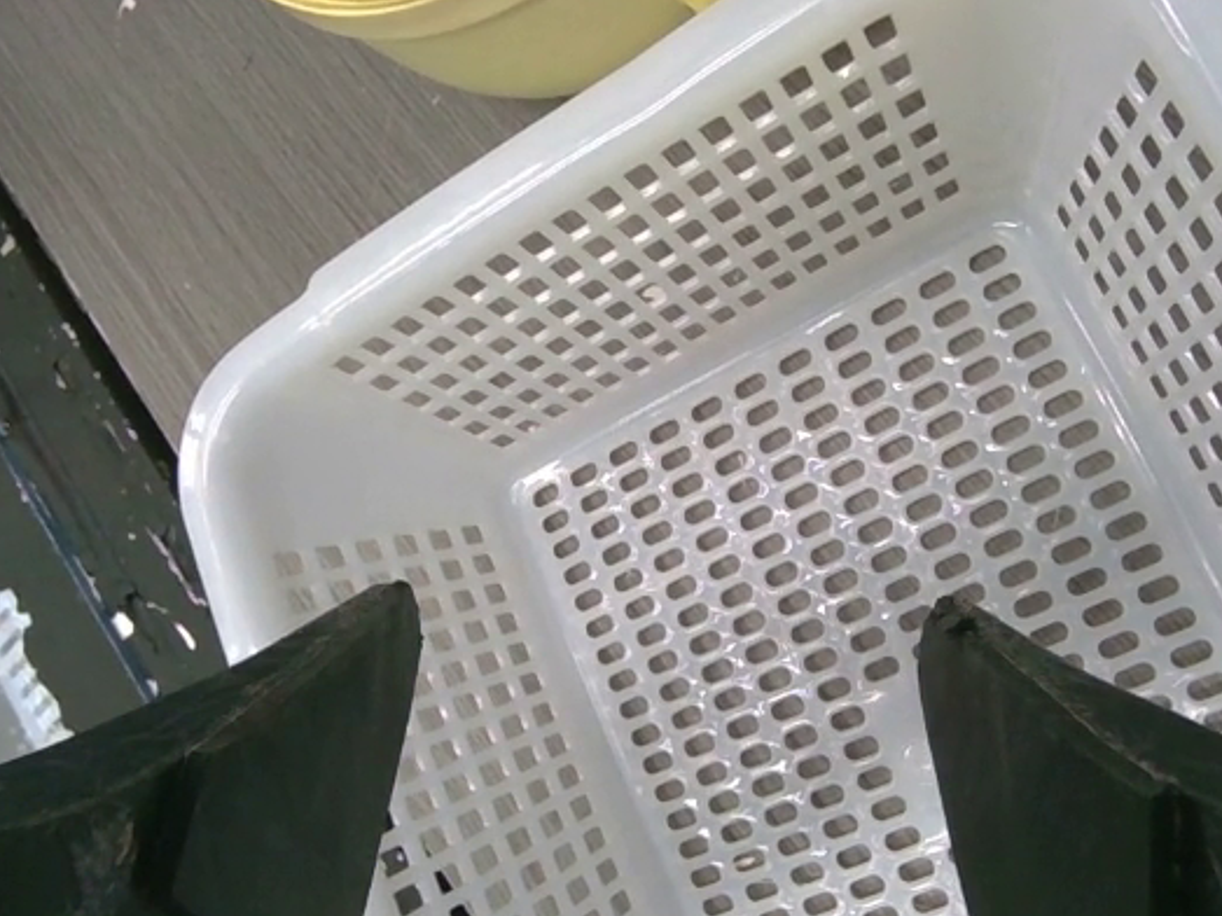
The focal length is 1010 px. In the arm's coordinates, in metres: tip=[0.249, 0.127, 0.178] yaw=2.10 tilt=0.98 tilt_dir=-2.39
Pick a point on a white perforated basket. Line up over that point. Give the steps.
White perforated basket: at (919, 309)
Where the gripper would land: (848, 591)
Gap right in the picture ≈ 0.024 m
Gap up in the picture ≈ 0.084 m
Picture right, in the arm's axes = (cos(yaw), sin(yaw)) = (cos(2.10), sin(2.10)) = (-0.505, 0.863)
Picture up, in the arm's axes = (-sin(yaw), cos(yaw)) = (-0.863, -0.505)
Move = gap right × picture right + gap up × picture up = 0.024 × (-0.505, 0.863) + 0.084 × (-0.863, -0.505) = (-0.085, -0.022) m
Target = tip + move = (0.249, 0.127) + (-0.085, -0.022) = (0.164, 0.105) m
Distance to move = √((-0.085)² + (-0.022)²) = 0.088 m
Lined up before moving (within 0.02 m)? 0.088 ≥ 0.02, so no
